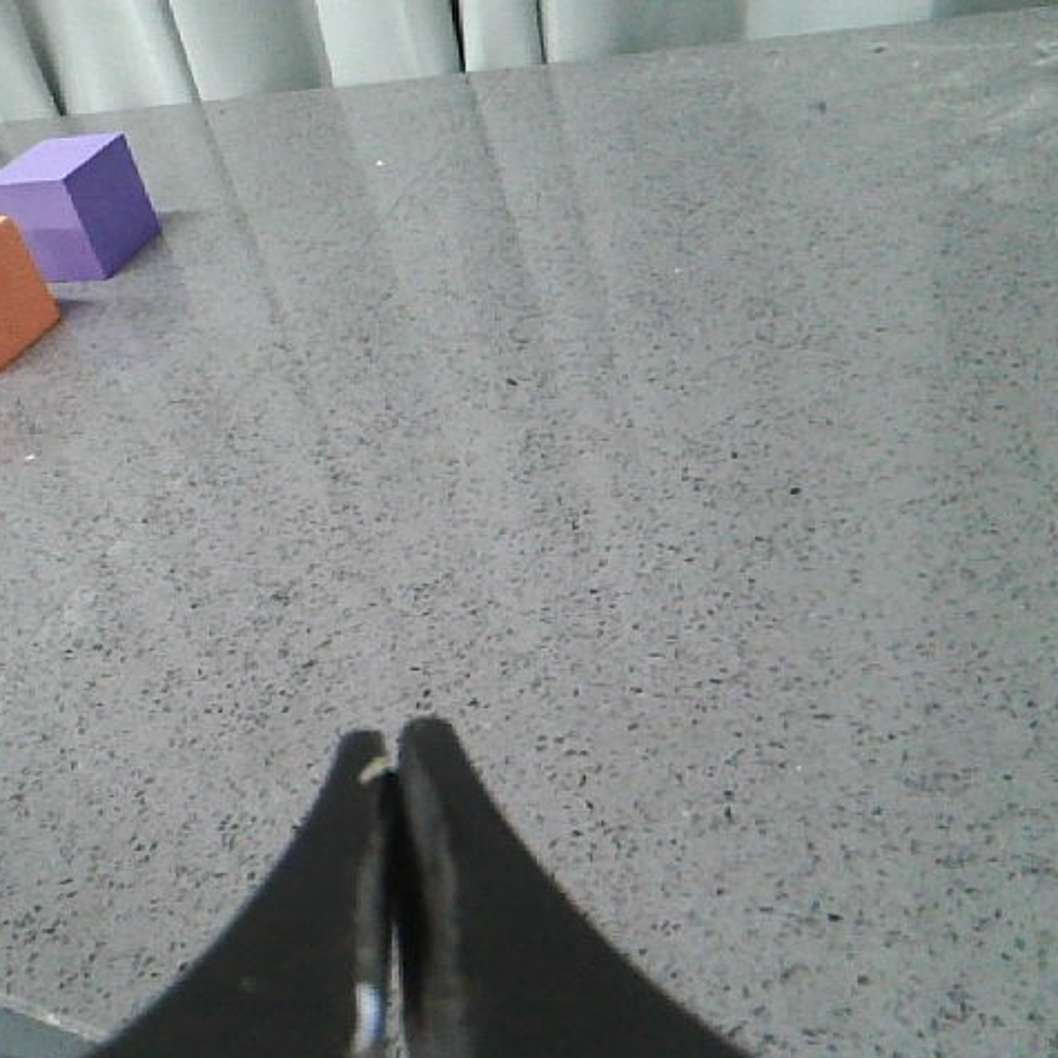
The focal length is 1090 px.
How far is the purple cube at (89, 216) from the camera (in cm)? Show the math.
True size ~ 7.7 cm
Opposite edges: (39, 145), (122, 263)
Apparent size = sqrt((122 - 39)**2 + (263 - 145)**2) = 144 px
Distance = focal length * true size / apparent size = 1090 * 7.7 / 144 = 58.3 cm
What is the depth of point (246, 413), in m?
0.46
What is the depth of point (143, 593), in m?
0.38
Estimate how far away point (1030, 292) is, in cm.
39.6
